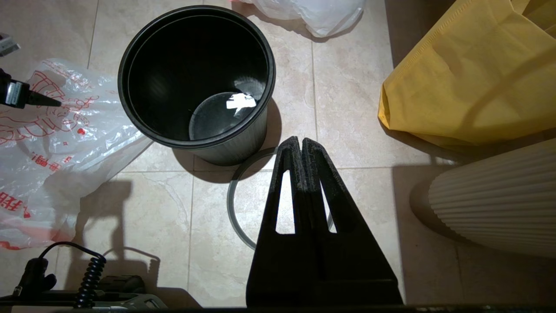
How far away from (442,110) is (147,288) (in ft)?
2.370

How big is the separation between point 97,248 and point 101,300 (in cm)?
28.3

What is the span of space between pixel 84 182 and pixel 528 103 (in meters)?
0.857

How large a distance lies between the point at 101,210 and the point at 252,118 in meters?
0.480

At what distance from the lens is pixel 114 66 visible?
2.393 feet

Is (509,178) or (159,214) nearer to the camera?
(509,178)

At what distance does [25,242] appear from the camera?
2.107ft

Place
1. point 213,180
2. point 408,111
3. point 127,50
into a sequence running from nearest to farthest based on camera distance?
point 127,50 → point 408,111 → point 213,180

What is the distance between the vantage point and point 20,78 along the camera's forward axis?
732 mm

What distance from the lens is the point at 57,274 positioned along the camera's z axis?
0.626 meters

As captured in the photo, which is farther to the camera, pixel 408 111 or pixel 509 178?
pixel 408 111

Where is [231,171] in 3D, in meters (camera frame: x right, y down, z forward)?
(-0.114, 0.034, 0.678)

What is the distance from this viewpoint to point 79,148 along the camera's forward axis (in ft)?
2.176

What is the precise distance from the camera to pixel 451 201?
1.630 ft

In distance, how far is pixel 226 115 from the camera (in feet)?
2.272

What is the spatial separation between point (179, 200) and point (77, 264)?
26.8cm

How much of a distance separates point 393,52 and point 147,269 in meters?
0.814

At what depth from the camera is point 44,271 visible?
17.39 inches

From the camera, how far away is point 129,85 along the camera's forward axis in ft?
1.529

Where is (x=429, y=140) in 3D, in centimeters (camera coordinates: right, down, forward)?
(35.0, -3.9, 63.7)

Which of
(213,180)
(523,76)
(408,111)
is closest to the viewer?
(523,76)

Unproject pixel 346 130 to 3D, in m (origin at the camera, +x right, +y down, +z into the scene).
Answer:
(0.170, -0.068, 0.695)
